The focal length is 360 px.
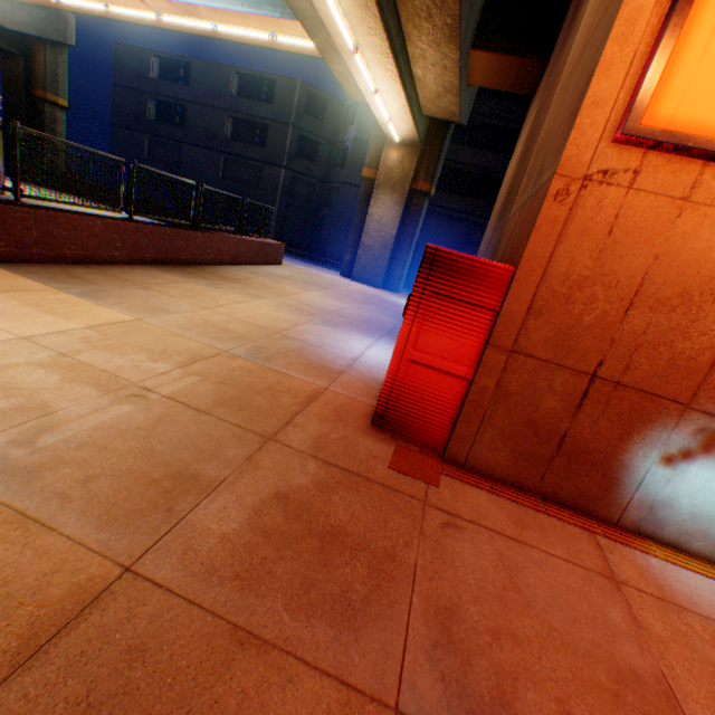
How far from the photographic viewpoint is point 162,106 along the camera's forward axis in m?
30.2

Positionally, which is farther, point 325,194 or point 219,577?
point 325,194

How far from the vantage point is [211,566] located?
2.00 m

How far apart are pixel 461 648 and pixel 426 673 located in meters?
0.28

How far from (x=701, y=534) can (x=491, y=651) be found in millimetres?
2704

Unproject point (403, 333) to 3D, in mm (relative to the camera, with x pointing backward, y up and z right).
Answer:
(-3707, 249, 481)

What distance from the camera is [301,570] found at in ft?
6.98

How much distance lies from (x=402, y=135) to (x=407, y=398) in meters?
14.1

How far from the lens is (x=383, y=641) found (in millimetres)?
1867

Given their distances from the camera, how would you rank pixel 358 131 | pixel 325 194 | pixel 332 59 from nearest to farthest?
pixel 332 59, pixel 358 131, pixel 325 194

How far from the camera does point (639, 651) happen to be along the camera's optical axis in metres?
2.21

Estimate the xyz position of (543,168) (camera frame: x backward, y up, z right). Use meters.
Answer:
(-3.64, 1.93, 1.89)

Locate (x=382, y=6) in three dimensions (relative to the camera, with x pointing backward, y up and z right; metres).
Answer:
(-7.22, 7.10, 0.51)

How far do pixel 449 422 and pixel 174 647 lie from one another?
9.52ft

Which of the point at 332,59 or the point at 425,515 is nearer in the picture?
the point at 425,515

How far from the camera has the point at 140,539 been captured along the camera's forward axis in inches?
80.5

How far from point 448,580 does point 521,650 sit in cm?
50

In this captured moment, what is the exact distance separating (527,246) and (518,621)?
2.76 meters

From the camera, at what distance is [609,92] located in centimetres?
269

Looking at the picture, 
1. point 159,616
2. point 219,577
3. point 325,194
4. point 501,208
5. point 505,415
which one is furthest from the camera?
point 325,194

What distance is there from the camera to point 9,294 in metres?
4.84

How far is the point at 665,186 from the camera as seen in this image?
2732 millimetres

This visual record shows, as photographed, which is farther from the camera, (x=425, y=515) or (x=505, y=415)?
(x=505, y=415)
